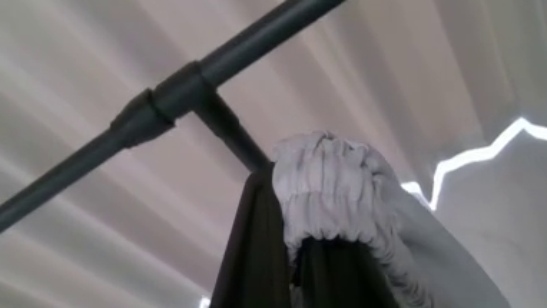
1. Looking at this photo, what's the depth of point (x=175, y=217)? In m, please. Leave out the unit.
1.38
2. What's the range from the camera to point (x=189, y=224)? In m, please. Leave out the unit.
1.41
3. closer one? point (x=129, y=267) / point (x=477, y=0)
point (x=477, y=0)
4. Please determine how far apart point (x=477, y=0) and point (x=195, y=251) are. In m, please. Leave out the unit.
1.05
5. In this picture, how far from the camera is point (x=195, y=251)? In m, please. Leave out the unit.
1.48
